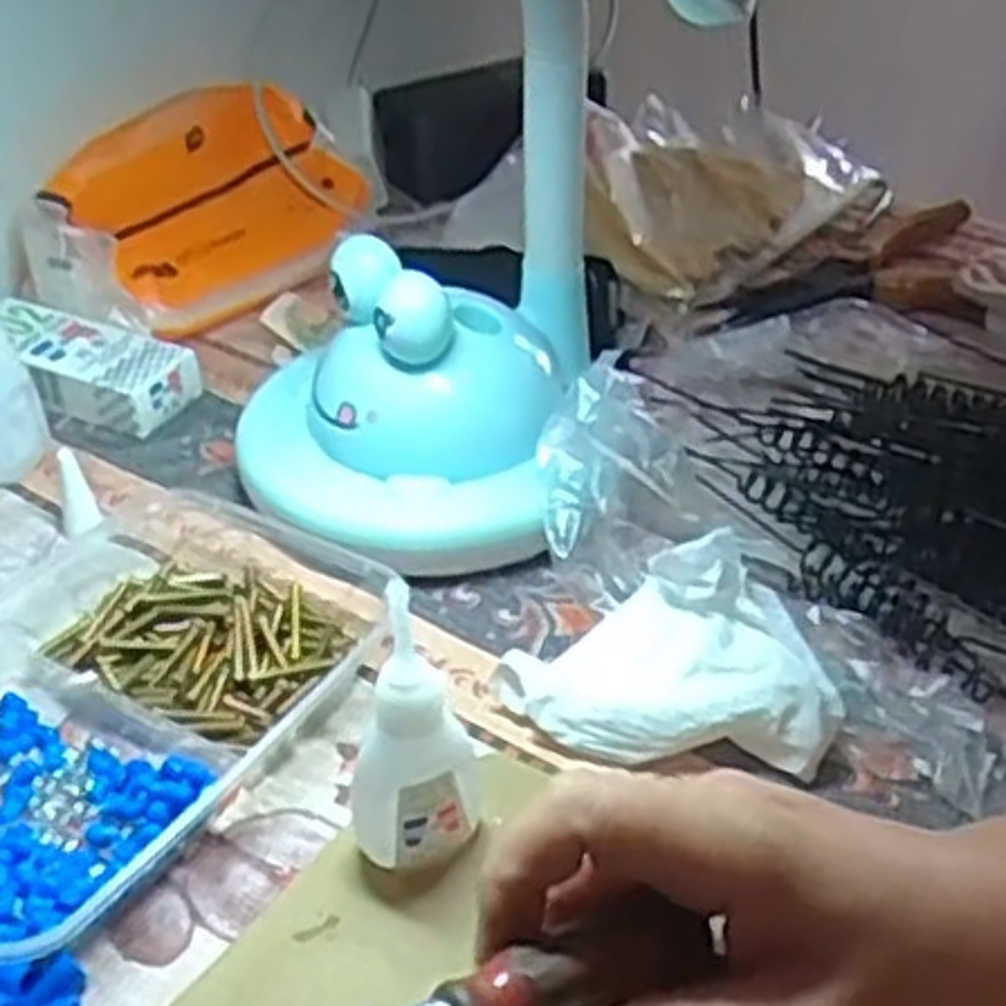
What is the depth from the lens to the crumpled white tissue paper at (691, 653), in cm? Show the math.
Edges: (497, 698), (736, 540)
Actual size across the line of sight ≈ 8.6 cm
Apparent size = √((736 - 497)² + (698 - 540)²) = 287 px
Focal length ≈ 1340 px
Distance from the camera = focal length × actual size / apparent size = 1340 × 8.6 / 287 = 40.2 cm
